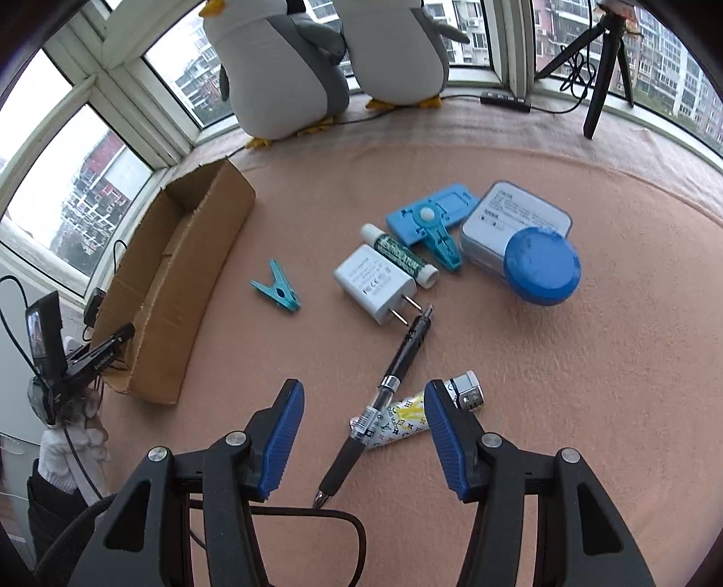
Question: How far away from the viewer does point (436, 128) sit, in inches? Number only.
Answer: 10.4

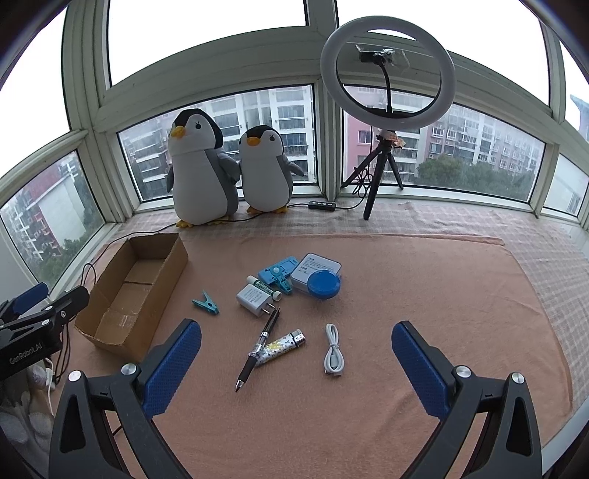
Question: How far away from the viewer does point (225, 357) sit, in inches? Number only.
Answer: 11.5

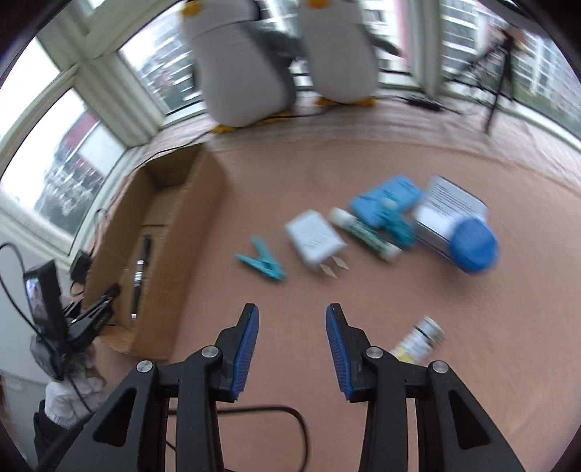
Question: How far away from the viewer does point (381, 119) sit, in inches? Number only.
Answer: 10.9

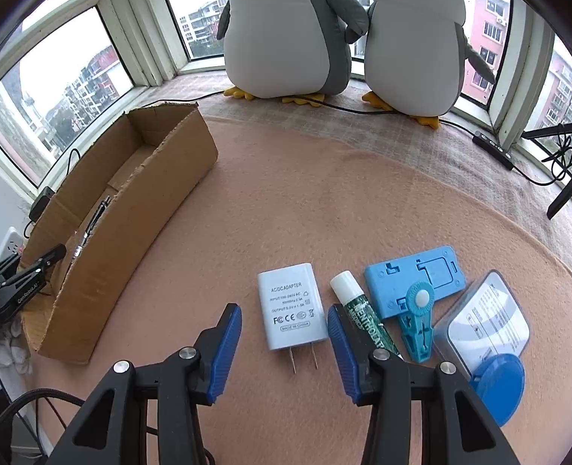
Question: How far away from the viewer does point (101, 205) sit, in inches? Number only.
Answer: 8.3

